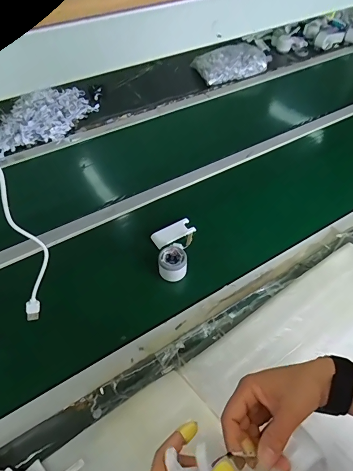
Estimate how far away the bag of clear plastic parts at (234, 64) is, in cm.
132.1
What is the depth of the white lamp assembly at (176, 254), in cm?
76.5
